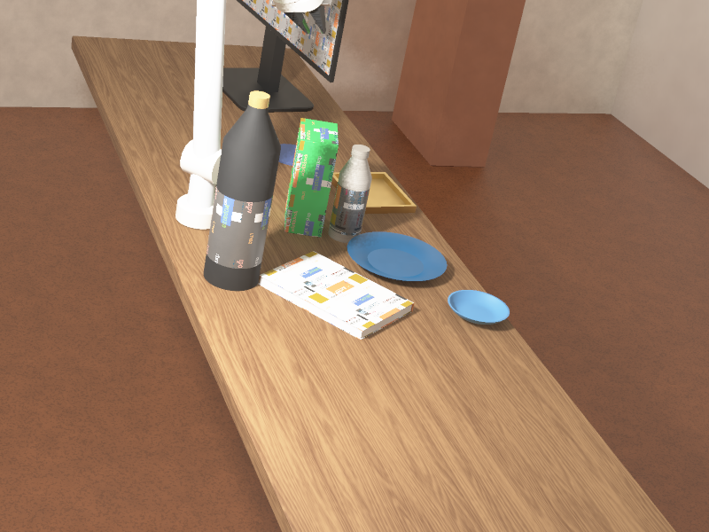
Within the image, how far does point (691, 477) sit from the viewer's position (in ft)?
11.429

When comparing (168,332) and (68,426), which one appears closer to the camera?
(68,426)

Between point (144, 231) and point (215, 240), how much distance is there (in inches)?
80.18

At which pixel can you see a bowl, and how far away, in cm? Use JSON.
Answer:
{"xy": [478, 307], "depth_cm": 223.7}

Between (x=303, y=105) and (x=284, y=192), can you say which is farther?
(x=303, y=105)

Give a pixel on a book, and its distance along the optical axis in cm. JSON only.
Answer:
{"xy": [336, 294], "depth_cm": 216.1}

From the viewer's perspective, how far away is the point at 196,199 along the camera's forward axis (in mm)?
2294

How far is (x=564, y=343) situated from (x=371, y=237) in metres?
1.728

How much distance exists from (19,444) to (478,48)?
234.5 cm

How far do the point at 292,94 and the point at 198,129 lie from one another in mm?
705

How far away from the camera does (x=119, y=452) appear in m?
3.146

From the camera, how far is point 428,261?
2.340m

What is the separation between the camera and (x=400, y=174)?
15.875 ft

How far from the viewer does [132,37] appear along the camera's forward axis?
15.717 ft

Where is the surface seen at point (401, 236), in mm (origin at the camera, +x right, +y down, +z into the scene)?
(82, -51, 2389)

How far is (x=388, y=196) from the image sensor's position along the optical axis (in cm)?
255.8

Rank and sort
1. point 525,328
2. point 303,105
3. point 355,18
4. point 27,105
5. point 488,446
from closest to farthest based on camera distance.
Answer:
point 488,446, point 303,105, point 525,328, point 27,105, point 355,18

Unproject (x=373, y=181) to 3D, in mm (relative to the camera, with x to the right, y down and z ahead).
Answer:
(36, -160, 2606)

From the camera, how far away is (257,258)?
214.1 centimetres
